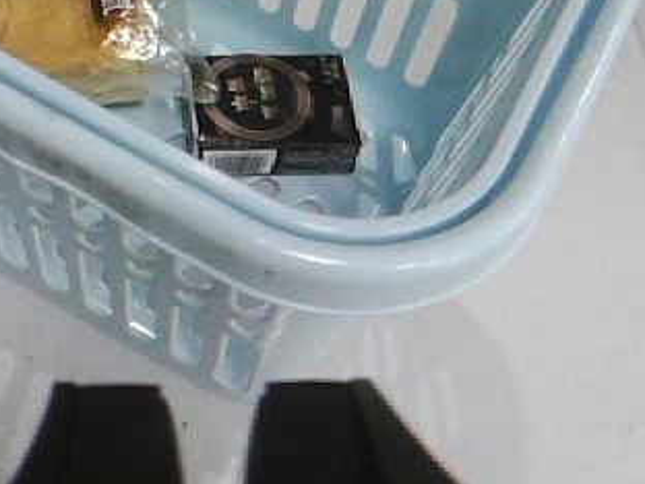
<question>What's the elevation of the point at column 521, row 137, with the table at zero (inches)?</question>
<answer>7.2</answer>
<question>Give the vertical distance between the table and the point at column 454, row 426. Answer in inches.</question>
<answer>0.0</answer>
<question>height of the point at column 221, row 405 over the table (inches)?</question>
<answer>0.0</answer>
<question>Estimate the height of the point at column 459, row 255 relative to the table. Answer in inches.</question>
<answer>7.3</answer>
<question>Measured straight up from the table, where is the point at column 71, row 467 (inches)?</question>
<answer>11.4</answer>
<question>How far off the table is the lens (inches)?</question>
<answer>15.1</answer>
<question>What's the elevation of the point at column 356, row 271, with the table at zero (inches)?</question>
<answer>7.3</answer>
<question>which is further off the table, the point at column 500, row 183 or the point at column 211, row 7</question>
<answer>point at column 500, row 183</answer>
